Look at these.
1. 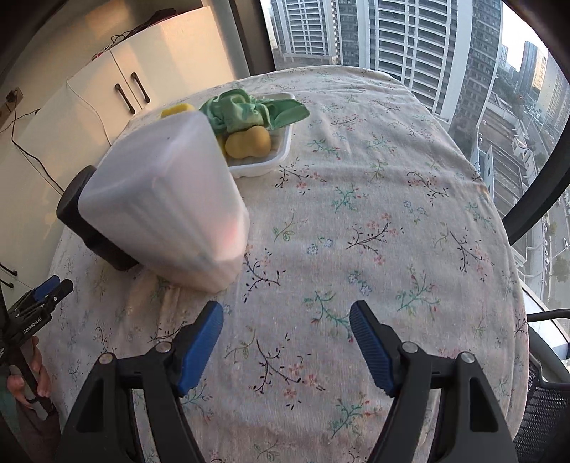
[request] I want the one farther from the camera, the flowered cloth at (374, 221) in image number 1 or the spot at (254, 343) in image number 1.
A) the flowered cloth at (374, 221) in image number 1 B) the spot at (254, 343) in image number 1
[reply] A) the flowered cloth at (374, 221) in image number 1
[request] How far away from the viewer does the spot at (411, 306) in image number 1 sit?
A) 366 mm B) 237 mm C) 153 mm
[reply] C) 153 mm
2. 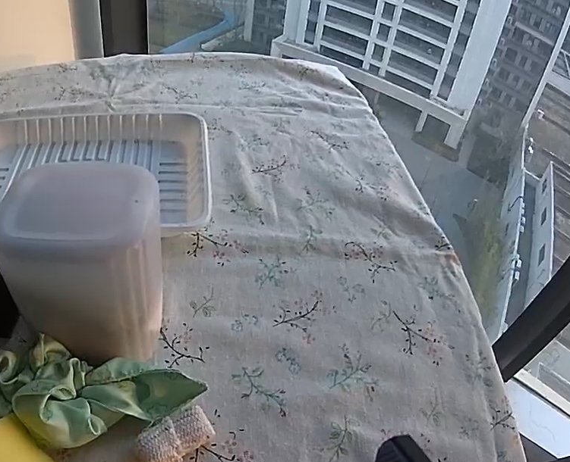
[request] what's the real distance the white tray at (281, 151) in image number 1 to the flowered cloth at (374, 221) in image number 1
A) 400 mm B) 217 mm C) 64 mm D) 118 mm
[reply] D) 118 mm
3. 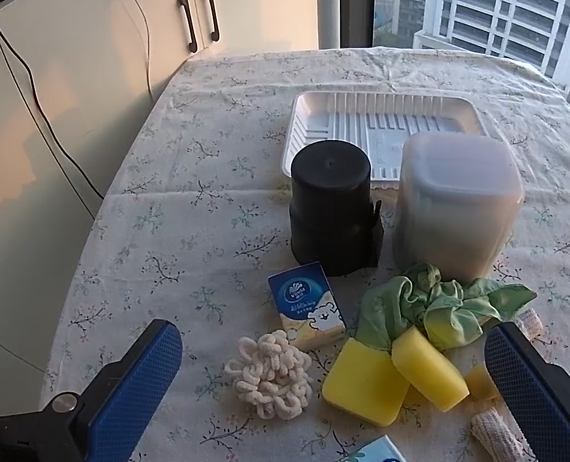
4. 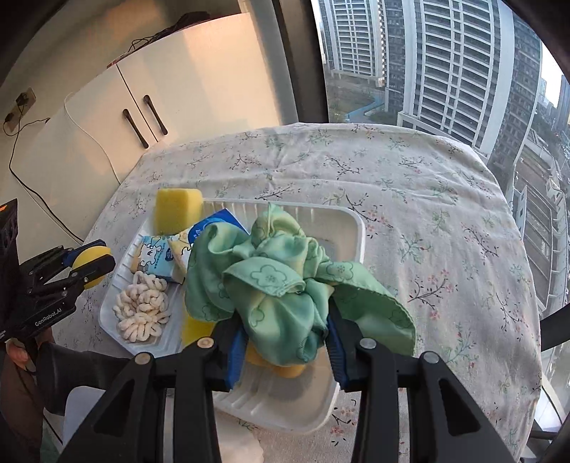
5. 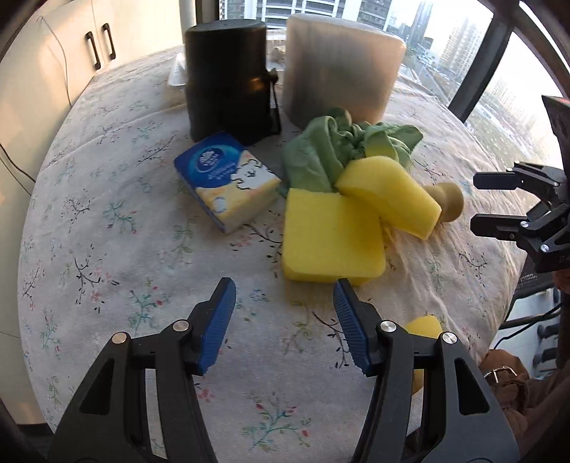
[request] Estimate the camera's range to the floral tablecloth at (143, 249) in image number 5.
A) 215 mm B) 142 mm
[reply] B) 142 mm
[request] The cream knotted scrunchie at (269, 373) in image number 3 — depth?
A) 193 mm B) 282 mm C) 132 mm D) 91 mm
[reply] B) 282 mm
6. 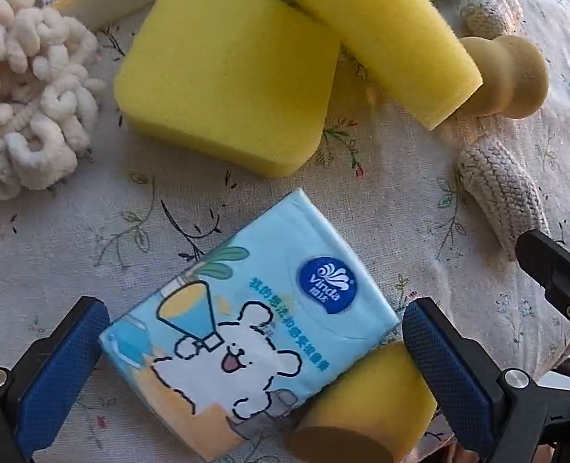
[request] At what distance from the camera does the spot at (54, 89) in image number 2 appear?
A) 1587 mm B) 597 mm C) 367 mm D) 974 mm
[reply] B) 597 mm
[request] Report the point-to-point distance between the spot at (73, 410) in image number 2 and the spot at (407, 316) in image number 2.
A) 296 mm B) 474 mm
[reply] A) 296 mm
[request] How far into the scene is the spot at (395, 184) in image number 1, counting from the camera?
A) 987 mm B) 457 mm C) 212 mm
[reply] C) 212 mm
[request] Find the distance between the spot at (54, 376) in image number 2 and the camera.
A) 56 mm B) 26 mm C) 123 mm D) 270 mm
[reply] D) 270 mm
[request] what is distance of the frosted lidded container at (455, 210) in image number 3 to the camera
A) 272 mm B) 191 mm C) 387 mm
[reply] A) 272 mm
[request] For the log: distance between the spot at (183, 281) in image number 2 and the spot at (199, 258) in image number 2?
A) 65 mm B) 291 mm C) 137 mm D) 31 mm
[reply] D) 31 mm
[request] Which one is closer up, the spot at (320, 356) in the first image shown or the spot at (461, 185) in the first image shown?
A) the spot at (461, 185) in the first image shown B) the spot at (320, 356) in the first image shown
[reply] B) the spot at (320, 356) in the first image shown
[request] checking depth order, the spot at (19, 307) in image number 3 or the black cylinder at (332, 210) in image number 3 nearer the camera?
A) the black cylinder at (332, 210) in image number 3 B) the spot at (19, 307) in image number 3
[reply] A) the black cylinder at (332, 210) in image number 3
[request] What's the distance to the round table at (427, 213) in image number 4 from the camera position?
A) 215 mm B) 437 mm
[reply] A) 215 mm
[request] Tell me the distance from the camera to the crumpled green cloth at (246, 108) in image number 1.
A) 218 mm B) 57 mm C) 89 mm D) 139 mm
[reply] A) 218 mm
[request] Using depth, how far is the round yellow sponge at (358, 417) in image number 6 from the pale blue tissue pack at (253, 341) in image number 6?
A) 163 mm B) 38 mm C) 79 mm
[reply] B) 38 mm
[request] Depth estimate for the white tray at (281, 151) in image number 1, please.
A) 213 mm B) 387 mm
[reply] A) 213 mm
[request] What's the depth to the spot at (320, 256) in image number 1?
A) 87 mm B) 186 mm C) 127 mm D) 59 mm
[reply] B) 186 mm
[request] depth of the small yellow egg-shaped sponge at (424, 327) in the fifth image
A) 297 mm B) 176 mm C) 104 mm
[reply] C) 104 mm
